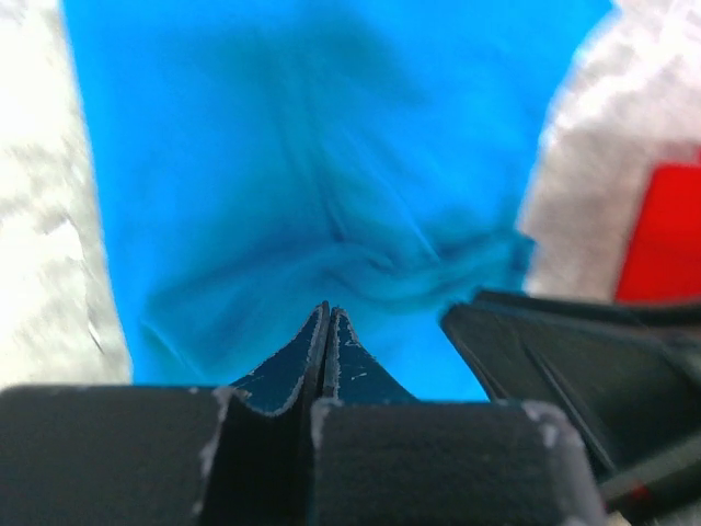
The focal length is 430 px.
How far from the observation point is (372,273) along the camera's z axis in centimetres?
20.8

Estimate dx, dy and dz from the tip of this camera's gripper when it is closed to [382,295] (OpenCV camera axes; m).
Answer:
(0.023, -0.003, 0.066)

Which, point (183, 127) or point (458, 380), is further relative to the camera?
point (458, 380)

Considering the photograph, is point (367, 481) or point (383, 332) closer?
point (367, 481)

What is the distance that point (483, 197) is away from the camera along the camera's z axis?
9.15 inches

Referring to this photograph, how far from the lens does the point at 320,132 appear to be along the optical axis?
7.04 inches

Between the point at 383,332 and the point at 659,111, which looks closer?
the point at 383,332

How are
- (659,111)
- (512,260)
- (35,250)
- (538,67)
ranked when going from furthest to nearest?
(659,111) → (512,260) → (538,67) → (35,250)

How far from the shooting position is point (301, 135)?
0.576 ft

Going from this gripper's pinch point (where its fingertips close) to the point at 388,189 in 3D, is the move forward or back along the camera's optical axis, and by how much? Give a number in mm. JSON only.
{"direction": "forward", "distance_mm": 51}

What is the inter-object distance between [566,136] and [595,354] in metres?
0.167

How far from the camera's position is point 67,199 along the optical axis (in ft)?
0.480

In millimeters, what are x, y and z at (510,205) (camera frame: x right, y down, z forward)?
(93, -35, 245)

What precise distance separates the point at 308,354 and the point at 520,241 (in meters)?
0.195

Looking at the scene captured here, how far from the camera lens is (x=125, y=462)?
3.0cm

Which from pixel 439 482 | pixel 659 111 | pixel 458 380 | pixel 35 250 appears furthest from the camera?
pixel 659 111

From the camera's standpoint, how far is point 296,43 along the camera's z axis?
0.161m

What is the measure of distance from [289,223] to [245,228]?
0.76 inches

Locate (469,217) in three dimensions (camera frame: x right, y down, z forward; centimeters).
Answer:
(6.5, -2.6, 23.1)

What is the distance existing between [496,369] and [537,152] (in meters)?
0.141

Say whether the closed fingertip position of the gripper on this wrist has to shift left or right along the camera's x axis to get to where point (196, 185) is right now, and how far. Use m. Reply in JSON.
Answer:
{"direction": "left", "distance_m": 0.052}

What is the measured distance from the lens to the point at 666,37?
0.274 metres

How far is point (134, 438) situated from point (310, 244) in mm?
162

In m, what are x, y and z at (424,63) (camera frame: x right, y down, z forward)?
(0.034, -0.090, 0.190)

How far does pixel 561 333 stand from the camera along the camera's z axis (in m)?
0.148

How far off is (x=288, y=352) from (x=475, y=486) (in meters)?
0.076

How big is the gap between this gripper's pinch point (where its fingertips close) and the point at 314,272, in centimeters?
4.9
